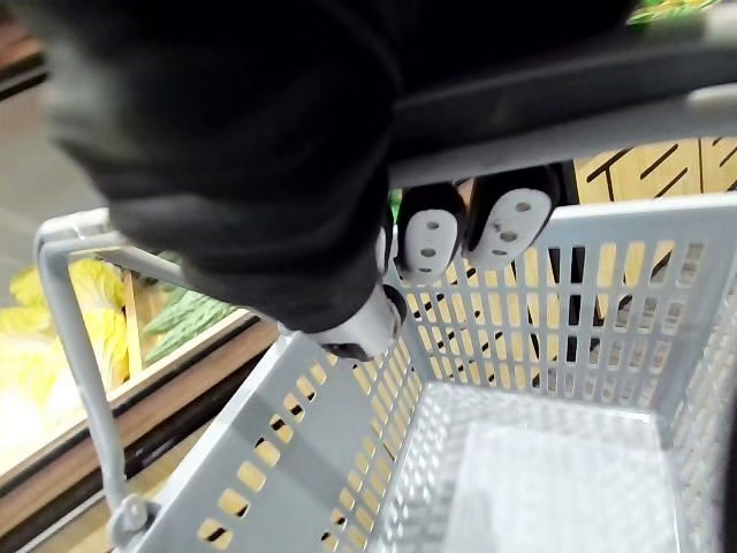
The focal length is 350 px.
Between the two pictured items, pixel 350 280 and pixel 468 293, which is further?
pixel 468 293

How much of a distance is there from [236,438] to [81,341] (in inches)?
3.34

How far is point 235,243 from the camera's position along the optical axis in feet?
0.180

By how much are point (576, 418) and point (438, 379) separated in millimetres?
127

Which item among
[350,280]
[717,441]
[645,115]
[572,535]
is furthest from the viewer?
[572,535]

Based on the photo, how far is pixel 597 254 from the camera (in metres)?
0.220

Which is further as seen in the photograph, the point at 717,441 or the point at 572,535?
the point at 572,535

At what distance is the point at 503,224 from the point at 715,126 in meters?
0.044

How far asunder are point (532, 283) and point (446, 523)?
0.207 meters

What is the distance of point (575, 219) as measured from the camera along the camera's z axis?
0.697ft

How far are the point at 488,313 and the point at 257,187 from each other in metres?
0.275

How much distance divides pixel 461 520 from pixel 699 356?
211 millimetres

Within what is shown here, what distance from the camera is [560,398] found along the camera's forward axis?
322mm

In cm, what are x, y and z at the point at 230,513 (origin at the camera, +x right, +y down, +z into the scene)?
(-6.5, 11.3, 17.7)

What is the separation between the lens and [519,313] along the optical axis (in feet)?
0.921

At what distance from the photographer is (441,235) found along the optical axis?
94 millimetres

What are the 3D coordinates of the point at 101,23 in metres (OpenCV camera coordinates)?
(-0.027, -0.028, 0.035)

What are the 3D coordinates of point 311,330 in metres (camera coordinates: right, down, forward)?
(-0.012, 0.010, 0.087)

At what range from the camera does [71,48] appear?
38 mm

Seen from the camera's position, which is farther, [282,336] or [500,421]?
[500,421]

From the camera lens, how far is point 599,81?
0.163 ft

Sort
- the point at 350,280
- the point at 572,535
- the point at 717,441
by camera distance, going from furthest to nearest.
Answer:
the point at 572,535 > the point at 717,441 > the point at 350,280

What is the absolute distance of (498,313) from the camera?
0.972ft
